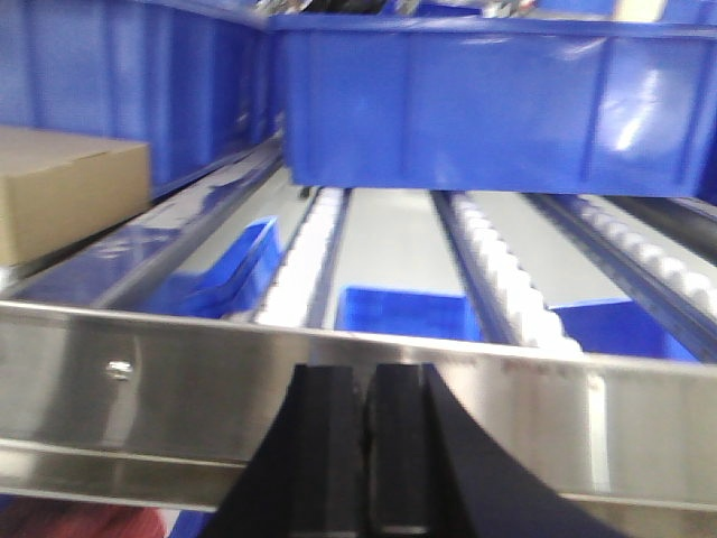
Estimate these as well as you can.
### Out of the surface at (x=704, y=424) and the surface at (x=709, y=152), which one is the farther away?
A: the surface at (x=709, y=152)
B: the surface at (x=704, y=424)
A

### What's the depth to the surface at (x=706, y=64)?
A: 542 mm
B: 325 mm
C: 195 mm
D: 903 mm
A

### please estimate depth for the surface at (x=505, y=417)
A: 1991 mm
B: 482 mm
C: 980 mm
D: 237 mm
D

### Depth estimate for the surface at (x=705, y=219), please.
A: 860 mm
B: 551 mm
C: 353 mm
B

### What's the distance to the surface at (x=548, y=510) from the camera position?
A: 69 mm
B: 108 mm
A

